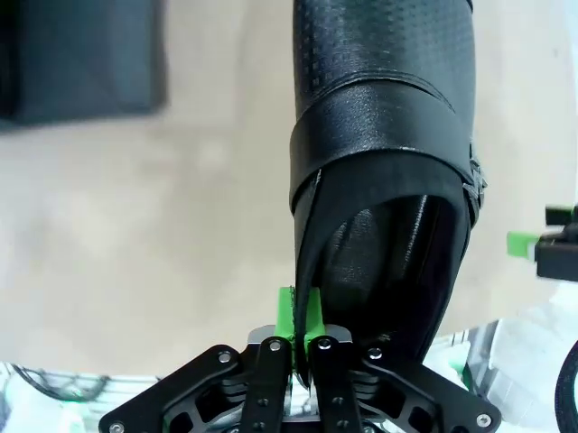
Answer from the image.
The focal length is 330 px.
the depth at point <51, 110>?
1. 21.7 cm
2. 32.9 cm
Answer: 1
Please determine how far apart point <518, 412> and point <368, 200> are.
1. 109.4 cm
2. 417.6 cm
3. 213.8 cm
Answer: 3
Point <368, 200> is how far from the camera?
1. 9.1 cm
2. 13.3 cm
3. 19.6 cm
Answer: 1
